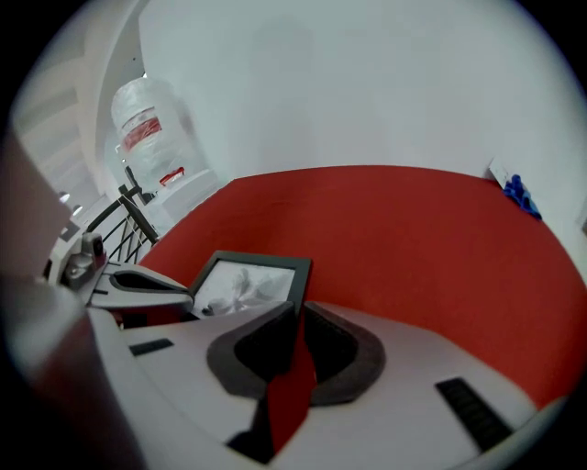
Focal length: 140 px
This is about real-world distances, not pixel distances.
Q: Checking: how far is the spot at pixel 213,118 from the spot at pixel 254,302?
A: 68.4 centimeters
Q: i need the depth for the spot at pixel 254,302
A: 13.4 centimeters
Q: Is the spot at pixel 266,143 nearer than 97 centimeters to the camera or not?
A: yes
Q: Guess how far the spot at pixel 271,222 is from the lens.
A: 25.4 centimeters
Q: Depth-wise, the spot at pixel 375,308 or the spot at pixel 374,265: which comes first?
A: the spot at pixel 375,308
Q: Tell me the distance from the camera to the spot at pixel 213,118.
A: 41.8 centimeters
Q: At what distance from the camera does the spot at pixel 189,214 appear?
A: 40.3 centimeters
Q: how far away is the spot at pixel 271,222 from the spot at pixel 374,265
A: 18.3 centimeters
